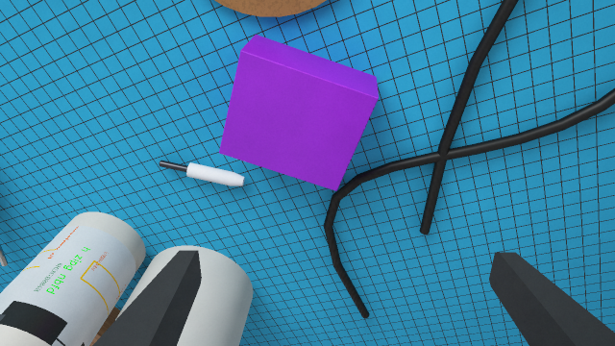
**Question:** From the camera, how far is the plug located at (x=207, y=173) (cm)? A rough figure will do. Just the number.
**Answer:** 23

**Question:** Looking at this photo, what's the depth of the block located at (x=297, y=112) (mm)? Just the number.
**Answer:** 177

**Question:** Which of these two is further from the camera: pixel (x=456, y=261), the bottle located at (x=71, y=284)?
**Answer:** pixel (x=456, y=261)

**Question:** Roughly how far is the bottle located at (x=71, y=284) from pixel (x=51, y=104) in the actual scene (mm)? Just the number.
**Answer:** 104

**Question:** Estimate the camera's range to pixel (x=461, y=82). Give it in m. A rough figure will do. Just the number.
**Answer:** 0.19

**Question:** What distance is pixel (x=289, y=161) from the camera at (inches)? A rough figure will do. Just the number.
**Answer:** 8

